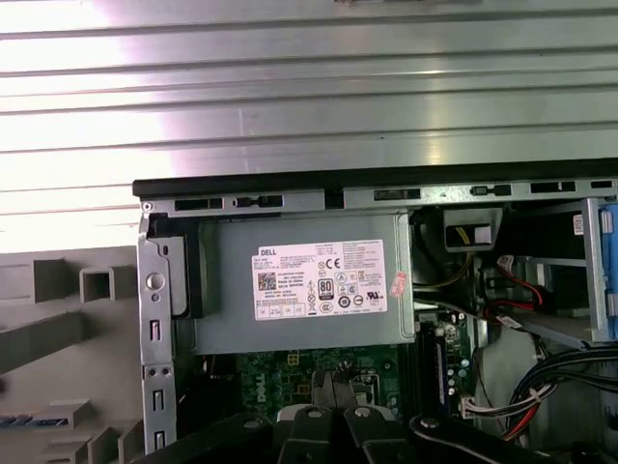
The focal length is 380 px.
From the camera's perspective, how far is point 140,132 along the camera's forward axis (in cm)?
38.1

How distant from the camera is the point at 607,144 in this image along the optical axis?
0.389 metres

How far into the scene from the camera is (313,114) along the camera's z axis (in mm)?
386

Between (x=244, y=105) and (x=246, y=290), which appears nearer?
(x=246, y=290)

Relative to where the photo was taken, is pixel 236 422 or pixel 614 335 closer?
pixel 236 422

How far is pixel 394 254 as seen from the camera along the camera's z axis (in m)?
0.225

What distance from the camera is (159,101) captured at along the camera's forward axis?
1.255 feet

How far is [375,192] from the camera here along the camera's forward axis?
0.216 meters

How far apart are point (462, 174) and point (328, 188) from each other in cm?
7.6

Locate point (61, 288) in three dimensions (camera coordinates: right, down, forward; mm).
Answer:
(-236, 49, 362)

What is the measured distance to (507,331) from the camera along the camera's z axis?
0.382 m

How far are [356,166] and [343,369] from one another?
0.198 m

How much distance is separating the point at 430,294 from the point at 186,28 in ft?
1.181

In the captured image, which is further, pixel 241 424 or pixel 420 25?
pixel 420 25

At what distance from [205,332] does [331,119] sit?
0.832 ft

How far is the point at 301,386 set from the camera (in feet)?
1.170

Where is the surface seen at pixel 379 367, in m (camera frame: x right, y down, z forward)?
(0.069, 0.124, 0.364)
